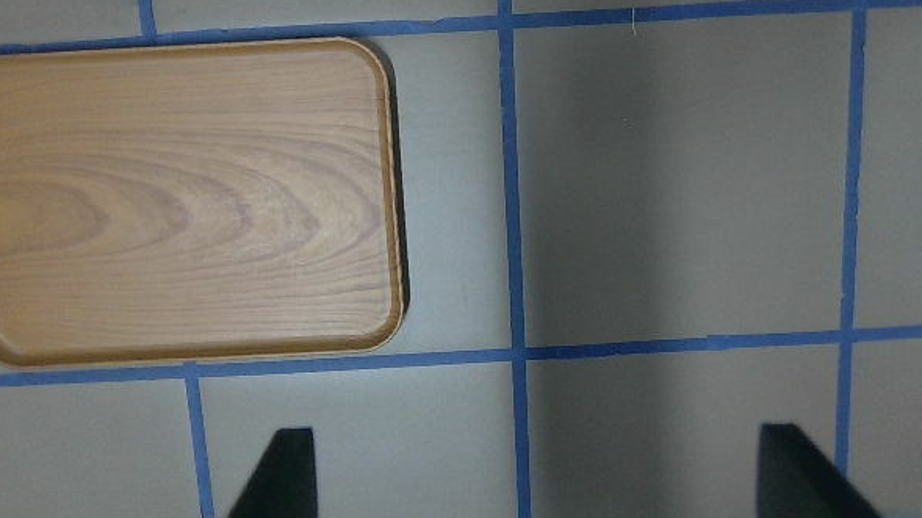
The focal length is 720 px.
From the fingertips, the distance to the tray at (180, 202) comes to 41.9 cm.
